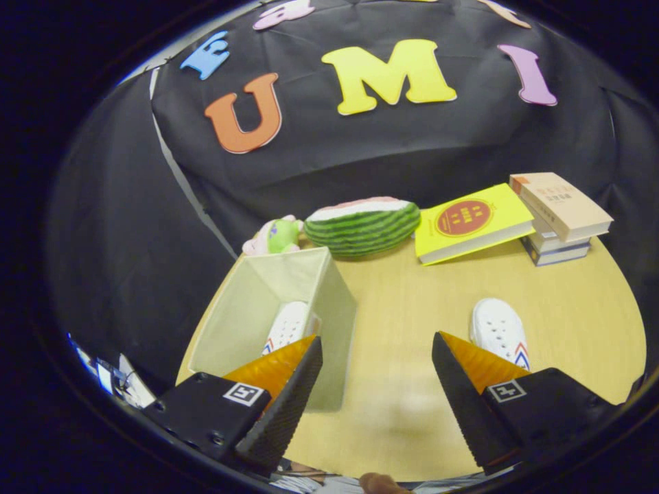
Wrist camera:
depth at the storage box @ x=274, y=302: 0.466 m
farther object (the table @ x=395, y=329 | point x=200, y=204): point x=200, y=204
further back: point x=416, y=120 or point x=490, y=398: point x=416, y=120
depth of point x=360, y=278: 0.499 m
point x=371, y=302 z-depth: 0.433 m
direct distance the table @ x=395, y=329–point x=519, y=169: 0.706 m
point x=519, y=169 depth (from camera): 0.482 m
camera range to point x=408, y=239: 0.554 m
